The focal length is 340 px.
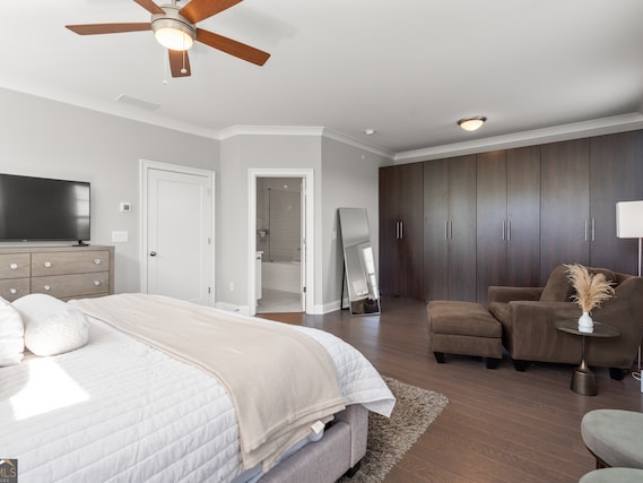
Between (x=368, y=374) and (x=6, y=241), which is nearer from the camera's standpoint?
(x=368, y=374)

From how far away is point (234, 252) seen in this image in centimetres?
492

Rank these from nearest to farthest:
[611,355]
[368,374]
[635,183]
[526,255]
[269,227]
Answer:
[368,374]
[611,355]
[635,183]
[526,255]
[269,227]

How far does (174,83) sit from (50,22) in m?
1.09

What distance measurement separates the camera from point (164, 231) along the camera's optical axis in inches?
173

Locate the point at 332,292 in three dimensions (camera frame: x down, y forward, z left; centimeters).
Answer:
(77, 519, -16)

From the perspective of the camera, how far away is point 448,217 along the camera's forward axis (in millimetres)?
5526

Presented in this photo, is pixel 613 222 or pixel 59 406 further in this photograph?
pixel 613 222

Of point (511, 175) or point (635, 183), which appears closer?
point (635, 183)

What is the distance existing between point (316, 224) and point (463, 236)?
2.31 metres

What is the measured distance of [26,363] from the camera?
4.18 ft

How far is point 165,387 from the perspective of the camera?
109cm

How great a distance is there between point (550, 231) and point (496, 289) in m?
1.53

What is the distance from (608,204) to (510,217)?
3.46ft

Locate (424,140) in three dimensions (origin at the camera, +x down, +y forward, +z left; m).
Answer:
(-1.66, 5.68, -1.68)

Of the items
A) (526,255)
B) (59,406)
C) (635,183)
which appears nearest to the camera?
(59,406)

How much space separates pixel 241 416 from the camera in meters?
1.09

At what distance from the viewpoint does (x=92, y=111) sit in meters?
3.68

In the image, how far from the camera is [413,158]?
6.47 meters

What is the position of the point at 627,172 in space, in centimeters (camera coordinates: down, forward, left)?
(-81, 414, -358)

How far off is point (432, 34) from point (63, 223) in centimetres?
385

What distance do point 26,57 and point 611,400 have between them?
17.4ft

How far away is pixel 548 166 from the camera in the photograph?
4646mm
